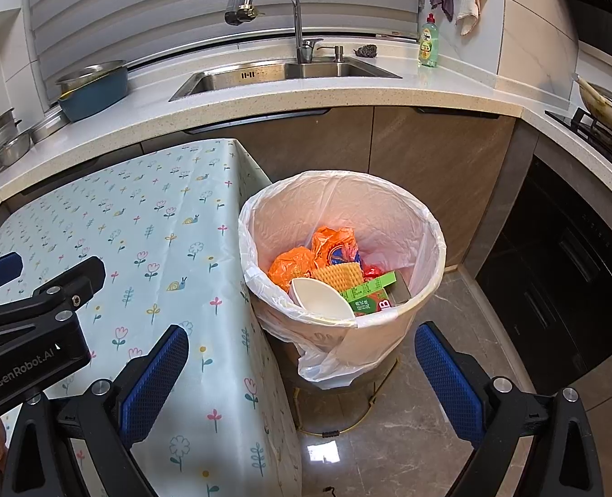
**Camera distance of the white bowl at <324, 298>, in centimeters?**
30.0 centimeters.

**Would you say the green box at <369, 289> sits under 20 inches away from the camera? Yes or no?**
Yes.

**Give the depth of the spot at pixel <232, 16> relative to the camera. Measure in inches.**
22.4 inches.

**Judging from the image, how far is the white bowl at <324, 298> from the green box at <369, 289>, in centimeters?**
6.5 centimeters.

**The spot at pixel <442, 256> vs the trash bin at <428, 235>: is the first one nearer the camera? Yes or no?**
Yes.

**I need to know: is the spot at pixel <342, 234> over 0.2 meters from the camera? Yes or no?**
Yes.

